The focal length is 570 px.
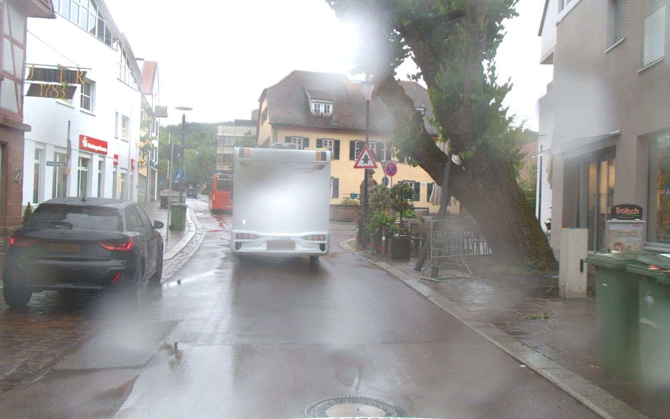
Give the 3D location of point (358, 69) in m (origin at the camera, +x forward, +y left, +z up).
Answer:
(14.11, -0.58, 3.30)

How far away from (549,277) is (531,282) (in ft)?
2.48

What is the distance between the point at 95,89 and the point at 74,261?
961 inches

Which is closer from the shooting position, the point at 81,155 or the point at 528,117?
the point at 81,155

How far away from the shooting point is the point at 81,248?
24.8 feet

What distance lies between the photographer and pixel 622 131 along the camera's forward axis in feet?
45.2

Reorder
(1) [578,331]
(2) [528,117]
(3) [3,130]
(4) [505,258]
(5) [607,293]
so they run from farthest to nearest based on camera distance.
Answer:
(2) [528,117] → (3) [3,130] → (4) [505,258] → (1) [578,331] → (5) [607,293]

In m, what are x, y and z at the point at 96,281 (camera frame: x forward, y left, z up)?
(7.53, 3.11, -0.90)

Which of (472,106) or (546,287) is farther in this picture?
(472,106)

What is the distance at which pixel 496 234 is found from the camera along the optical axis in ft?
38.4

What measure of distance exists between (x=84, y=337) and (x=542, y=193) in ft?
98.2

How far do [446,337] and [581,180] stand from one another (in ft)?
43.1

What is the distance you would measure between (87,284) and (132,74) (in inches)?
1498

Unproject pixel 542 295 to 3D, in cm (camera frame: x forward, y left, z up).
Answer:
(948, -344, -136)

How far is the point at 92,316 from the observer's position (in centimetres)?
753

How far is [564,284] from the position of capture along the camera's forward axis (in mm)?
9806

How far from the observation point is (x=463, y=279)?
37.0 ft

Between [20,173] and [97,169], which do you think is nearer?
[20,173]

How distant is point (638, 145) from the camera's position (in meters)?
12.9

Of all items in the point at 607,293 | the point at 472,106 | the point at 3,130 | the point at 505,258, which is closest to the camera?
the point at 607,293

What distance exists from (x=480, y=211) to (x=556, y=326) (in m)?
4.73

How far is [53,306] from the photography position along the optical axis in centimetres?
747

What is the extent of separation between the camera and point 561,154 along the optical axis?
18.6 meters
